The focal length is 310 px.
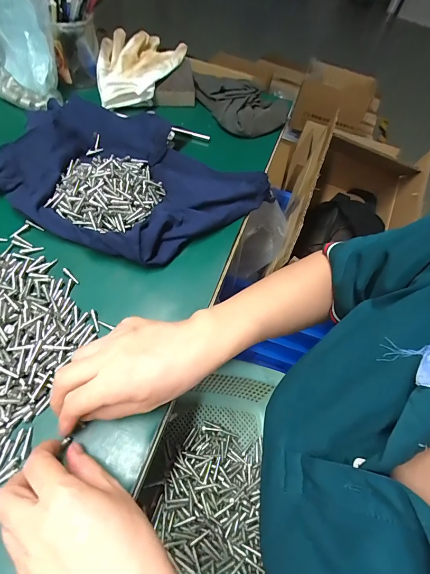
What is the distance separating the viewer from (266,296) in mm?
317

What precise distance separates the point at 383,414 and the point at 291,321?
0.468 feet

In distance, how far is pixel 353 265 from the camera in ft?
0.945

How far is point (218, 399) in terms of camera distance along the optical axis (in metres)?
0.407

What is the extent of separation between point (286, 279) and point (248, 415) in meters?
0.198

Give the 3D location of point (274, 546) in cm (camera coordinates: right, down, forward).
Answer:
(4.1, 17.6, 21.0)

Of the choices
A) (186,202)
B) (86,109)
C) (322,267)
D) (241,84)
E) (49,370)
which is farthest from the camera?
(241,84)

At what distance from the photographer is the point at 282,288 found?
325 mm

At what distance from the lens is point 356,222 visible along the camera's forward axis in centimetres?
71.5

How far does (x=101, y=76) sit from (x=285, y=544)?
2.061 feet

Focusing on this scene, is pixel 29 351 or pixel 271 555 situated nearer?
pixel 271 555

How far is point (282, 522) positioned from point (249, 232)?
52.4 centimetres

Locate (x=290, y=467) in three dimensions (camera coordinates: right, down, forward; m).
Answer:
(0.053, 0.128, 0.219)

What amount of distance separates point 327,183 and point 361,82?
83.2 cm

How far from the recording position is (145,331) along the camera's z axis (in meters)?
0.259

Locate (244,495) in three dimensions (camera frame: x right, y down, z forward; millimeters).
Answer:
(35, 241, 359)

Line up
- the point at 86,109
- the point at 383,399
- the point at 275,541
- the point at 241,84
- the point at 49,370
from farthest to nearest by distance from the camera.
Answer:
the point at 241,84 > the point at 86,109 > the point at 49,370 > the point at 275,541 > the point at 383,399

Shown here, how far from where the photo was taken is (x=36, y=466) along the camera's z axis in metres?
0.214

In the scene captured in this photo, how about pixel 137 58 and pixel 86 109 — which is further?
pixel 137 58

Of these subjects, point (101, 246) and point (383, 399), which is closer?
point (383, 399)

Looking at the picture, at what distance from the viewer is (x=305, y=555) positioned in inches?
7.39

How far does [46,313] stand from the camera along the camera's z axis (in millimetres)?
312

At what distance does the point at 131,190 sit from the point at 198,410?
0.951ft
